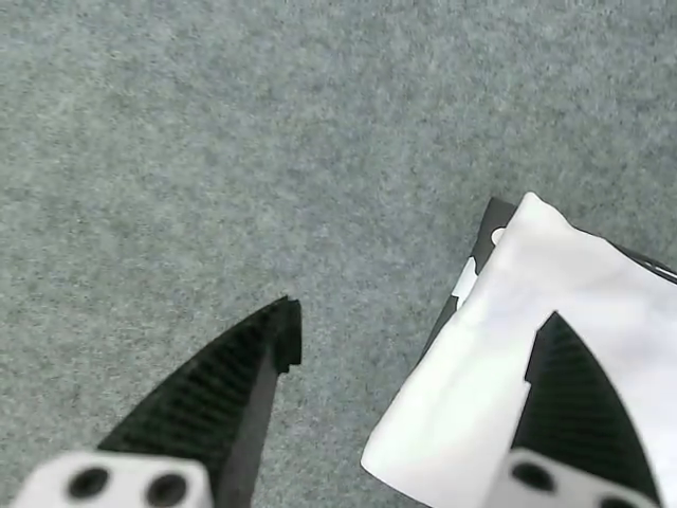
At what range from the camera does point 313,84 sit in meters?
0.229

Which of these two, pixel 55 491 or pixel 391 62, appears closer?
pixel 55 491

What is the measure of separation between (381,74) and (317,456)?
200 millimetres

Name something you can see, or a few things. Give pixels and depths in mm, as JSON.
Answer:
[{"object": "folded black shirt", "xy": [489, 227], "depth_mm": 231}, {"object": "folded white shirt", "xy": [476, 370], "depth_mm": 230}]

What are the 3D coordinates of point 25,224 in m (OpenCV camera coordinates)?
(-0.146, -0.011, 0.230)

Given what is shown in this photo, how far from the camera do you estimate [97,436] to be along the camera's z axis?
0.251 meters

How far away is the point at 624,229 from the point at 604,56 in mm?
87

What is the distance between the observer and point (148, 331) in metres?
0.243

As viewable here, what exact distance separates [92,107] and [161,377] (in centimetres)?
13.5

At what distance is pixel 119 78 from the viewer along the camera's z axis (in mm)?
223

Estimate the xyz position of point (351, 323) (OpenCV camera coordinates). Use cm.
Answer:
(1.0, 3.9, 24.9)

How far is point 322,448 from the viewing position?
0.259 m

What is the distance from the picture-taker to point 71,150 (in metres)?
0.226

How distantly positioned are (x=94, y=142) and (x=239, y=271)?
9.0cm

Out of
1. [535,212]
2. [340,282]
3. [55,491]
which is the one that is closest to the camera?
[55,491]

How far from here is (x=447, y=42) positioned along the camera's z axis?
0.754 feet

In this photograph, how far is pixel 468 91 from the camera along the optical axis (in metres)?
0.234

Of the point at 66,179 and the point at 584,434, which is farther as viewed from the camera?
the point at 66,179
